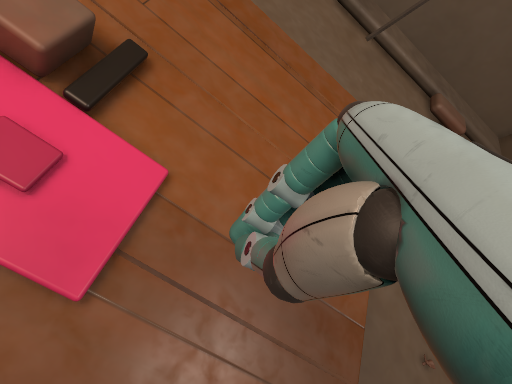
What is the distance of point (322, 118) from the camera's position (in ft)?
2.27

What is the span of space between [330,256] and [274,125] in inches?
20.52

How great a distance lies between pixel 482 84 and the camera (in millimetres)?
1336

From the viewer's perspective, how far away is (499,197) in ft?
0.21

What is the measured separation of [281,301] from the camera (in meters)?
0.46

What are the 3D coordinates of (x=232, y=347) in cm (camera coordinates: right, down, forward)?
(-2.9, 19.4, 39.2)

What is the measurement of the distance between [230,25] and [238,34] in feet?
0.08

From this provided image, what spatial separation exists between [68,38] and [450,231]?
0.45 metres

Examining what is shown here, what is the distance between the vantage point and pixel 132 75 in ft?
1.51

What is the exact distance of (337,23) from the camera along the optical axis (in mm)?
1048

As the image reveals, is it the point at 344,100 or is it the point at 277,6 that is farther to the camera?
the point at 277,6

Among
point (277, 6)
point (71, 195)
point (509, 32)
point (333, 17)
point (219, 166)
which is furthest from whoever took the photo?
point (509, 32)

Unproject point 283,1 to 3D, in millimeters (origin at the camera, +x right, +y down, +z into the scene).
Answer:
(79, -548, 902)

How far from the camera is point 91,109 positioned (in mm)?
395

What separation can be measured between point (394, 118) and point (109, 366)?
35.0cm

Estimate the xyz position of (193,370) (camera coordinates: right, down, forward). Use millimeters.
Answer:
(-71, 204, 357)

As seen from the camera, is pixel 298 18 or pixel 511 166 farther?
pixel 298 18

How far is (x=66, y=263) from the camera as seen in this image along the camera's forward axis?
0.32 m

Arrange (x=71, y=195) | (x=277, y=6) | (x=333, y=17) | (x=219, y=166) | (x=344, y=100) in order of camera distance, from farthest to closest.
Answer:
(x=333, y=17) → (x=277, y=6) → (x=344, y=100) → (x=219, y=166) → (x=71, y=195)

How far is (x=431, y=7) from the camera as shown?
1.19 meters

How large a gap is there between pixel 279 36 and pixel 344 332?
626 mm

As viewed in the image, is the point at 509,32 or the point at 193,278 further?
the point at 509,32

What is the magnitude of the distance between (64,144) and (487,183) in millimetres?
403
